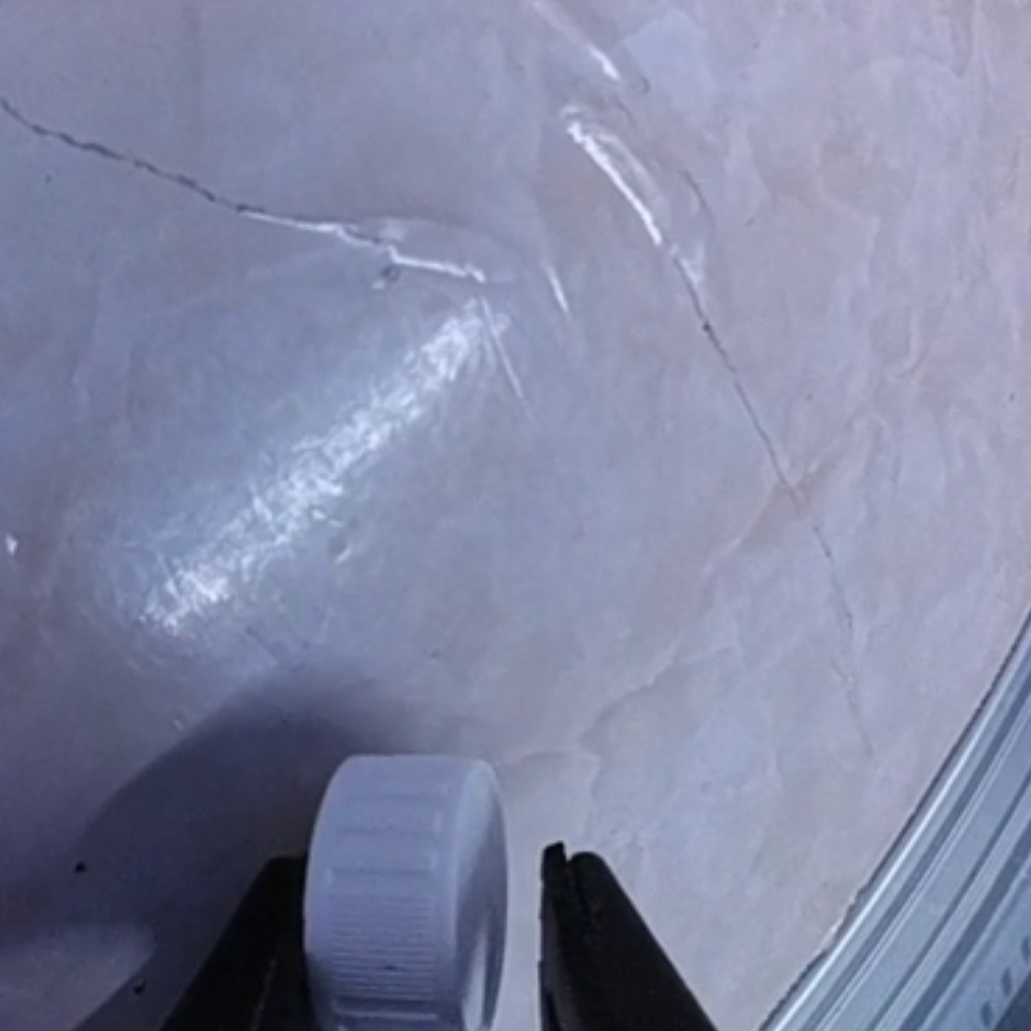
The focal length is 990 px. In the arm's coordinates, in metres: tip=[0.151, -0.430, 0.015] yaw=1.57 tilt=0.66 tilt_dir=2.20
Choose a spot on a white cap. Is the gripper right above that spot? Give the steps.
White cap: at (407, 886)
Where the gripper would land: (432, 894)
Error right in the image ≈ -0.012 m
Error up in the image ≈ 0.013 m
Image right, in the arm's axes = (cos(yaw), sin(yaw)) = (cos(1.57), sin(1.57)) = (0.001, 1.000)
Image up, in the arm's axes = (-sin(yaw), cos(yaw)) = (-1.000, 0.001)
Move = error right × image right + error up × image up = -0.012 × (0.001, 1.000) + 0.013 × (-1.000, 0.001) = (-0.013, -0.012) m
New position = tip + move = (0.151, -0.430) + (-0.013, -0.012) = (0.138, -0.442) m
Distance to move = √((-0.013)² + (-0.012)²) = 0.018 m
Lined up (within 0.02 m)? 0.018 < 0.02, so yes
